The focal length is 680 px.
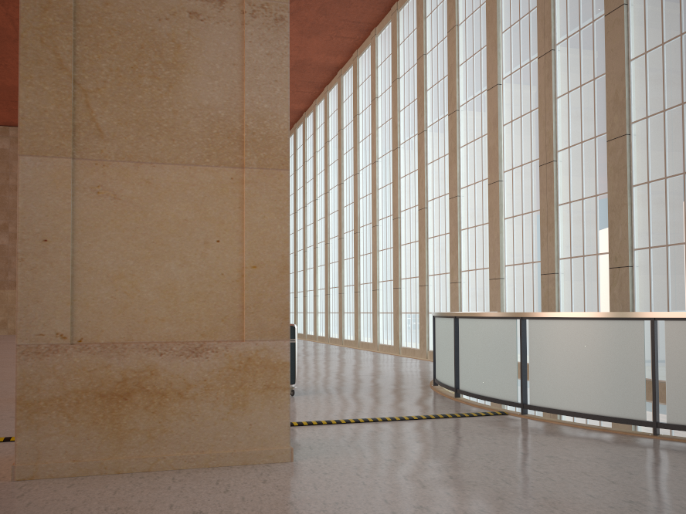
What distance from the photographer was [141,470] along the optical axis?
758cm

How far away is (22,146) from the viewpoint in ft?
24.7

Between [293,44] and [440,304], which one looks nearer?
[440,304]

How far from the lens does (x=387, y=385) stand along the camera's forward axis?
53.8ft

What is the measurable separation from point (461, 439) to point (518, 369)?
47.1ft

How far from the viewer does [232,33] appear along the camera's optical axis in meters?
8.34

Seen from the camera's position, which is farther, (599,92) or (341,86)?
(341,86)

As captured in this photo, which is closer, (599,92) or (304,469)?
(304,469)

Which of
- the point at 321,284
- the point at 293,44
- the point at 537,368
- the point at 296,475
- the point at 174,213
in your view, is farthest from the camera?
the point at 321,284

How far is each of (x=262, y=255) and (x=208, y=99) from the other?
6.37 feet

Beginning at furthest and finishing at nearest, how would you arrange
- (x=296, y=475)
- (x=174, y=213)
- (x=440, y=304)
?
1. (x=440, y=304)
2. (x=174, y=213)
3. (x=296, y=475)

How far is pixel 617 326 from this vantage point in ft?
33.1

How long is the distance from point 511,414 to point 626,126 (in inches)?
399

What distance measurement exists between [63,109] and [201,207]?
183cm

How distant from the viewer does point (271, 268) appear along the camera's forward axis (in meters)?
8.22

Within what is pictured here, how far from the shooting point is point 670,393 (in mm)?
9466

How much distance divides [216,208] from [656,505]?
5.57 m

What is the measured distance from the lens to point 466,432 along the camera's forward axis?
9986 millimetres

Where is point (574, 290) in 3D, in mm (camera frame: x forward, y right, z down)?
(20414, 6918, 1010)

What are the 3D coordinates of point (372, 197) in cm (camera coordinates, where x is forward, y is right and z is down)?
(3785, 164, -328)

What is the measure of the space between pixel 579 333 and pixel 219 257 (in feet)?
19.2

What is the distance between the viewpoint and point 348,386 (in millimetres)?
16284

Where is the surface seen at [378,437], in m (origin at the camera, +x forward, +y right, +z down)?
(9.65, 0.50, 2.58)
